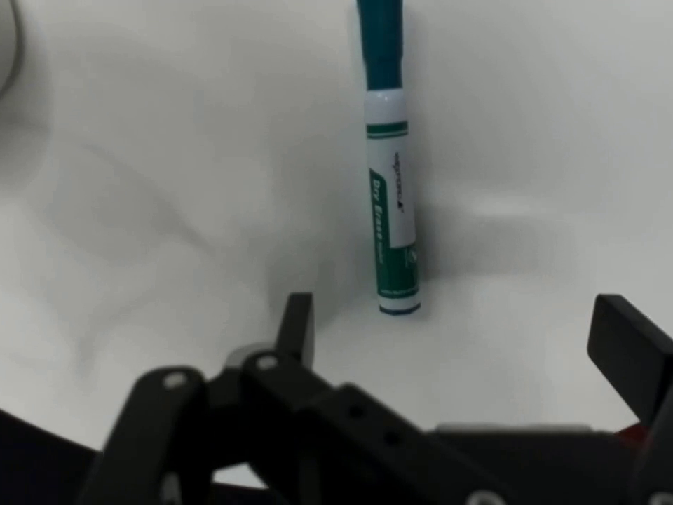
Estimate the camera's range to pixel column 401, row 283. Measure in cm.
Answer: 23.0 cm
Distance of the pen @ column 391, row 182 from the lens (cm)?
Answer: 21.3 cm
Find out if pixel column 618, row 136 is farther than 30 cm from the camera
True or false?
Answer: false
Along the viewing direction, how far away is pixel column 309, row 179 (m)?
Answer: 0.230 m
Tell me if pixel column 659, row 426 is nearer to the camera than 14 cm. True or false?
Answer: true
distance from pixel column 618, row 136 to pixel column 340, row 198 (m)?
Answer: 0.123 m
